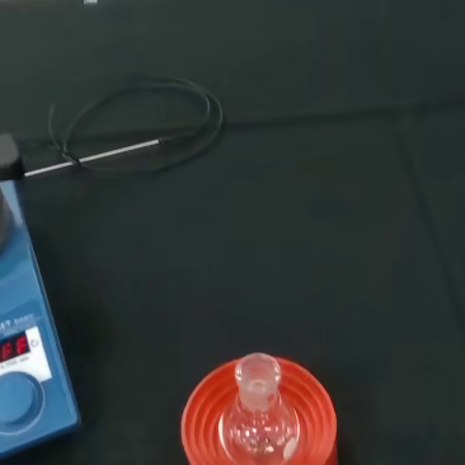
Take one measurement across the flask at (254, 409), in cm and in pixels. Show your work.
Real span ≈ 4.0 cm
Edge pixels: (229, 409), (294, 409)
Span in pixels = 294 − 229 = 65 px
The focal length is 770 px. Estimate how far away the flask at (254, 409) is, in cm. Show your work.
Depth = focal length × real span ÷ span in pixels = 770 × 4.0 ÷ 65 = 47.4 cm
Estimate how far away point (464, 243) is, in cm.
63.6
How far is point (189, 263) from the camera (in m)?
0.65
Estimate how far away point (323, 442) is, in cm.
46.3
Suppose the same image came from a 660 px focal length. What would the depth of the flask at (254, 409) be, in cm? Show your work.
Depth = focal length × real span ÷ span in pixels = 660 × 4.0 ÷ 65 = 40.6 cm
